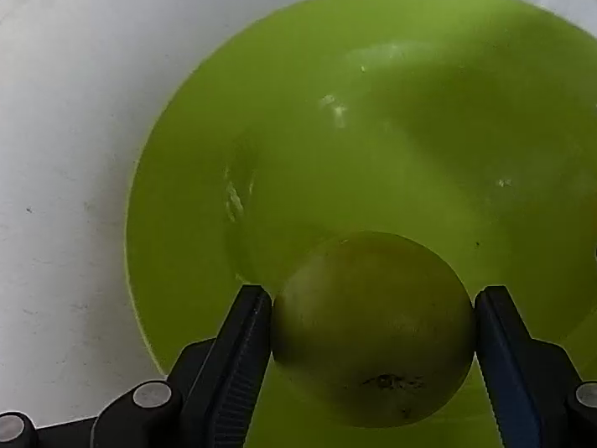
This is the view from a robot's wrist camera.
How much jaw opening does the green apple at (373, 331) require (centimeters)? 4.4 centimeters
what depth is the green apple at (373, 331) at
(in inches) 3.9 inches
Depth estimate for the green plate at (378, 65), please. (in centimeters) 22.4 centimeters
